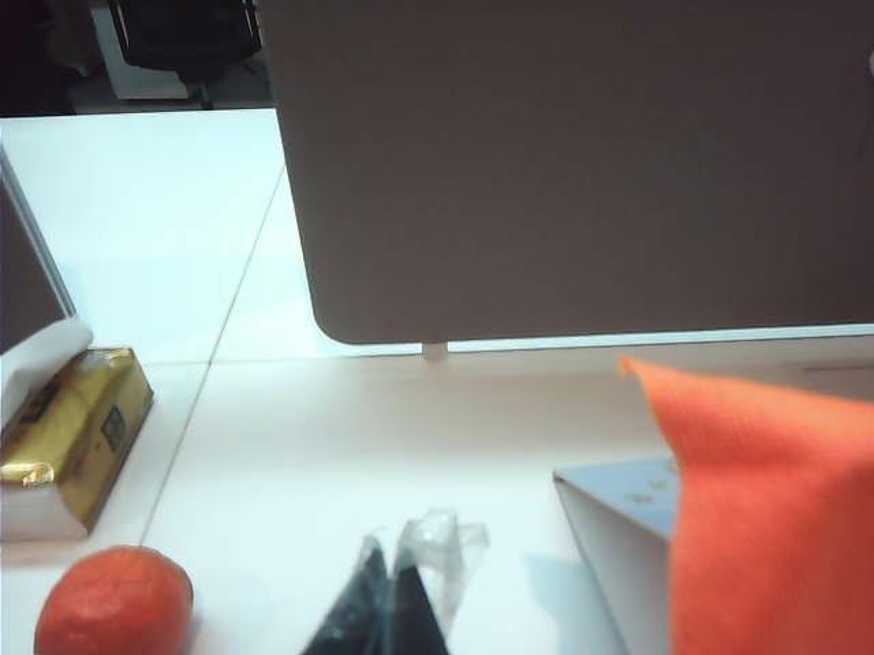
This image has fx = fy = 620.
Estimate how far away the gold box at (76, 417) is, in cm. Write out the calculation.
Real size ≈ 14.1 cm
Opposite edges: (19, 539), (110, 349)
Size in pixels = √((110 - 19)² + (539 - 349)²) = 211 px
Distance = focal length × real size / size in pixels = 620 × 14.1 / 211 = 41.4 cm
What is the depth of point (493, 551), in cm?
40.0
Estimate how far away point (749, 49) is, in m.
0.404
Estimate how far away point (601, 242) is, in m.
0.489
